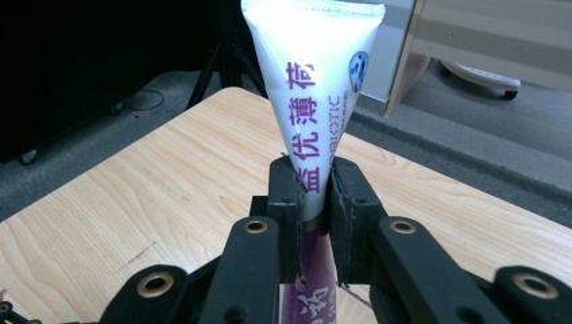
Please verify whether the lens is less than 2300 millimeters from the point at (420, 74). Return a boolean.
True

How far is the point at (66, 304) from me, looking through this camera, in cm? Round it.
25 centimeters

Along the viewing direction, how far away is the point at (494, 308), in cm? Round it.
5 centimeters

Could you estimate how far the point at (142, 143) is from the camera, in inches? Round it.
16 inches

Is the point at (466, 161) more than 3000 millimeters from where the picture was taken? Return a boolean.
False

